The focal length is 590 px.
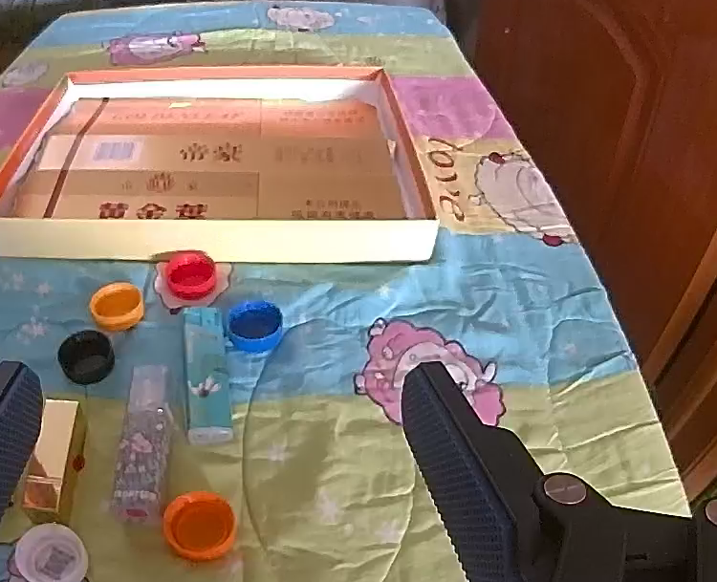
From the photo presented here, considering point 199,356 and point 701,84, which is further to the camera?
point 701,84

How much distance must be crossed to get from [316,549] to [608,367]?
7.78 inches

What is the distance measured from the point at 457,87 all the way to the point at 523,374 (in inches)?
14.20

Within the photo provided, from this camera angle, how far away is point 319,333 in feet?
1.076

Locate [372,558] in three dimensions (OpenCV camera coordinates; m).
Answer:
(0.011, 0.116, 0.239)

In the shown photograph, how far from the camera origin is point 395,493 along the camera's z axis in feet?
0.865

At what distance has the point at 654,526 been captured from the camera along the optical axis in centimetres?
8.2

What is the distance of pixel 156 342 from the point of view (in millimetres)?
311

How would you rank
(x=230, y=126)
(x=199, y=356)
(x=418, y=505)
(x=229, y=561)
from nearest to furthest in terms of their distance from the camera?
(x=229, y=561), (x=418, y=505), (x=199, y=356), (x=230, y=126)

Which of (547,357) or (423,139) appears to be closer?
(547,357)

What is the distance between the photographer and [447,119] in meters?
0.524

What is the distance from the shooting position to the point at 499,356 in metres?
0.328

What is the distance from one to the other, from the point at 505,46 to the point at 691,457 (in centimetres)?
81.9

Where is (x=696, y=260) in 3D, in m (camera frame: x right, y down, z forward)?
(0.399, -0.021, 0.608)

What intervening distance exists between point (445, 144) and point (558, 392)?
9.96 inches

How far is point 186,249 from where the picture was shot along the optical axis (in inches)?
13.84

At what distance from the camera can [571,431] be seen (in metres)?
0.297

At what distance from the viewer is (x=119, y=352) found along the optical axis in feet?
0.994

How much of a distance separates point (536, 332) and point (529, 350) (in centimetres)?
1.6

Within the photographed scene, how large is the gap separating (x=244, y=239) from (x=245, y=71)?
0.744 ft

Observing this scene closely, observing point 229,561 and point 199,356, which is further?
point 199,356

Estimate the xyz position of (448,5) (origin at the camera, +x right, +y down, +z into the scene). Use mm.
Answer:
(310, -852, 1649)

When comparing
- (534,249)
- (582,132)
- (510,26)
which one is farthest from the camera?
(510,26)
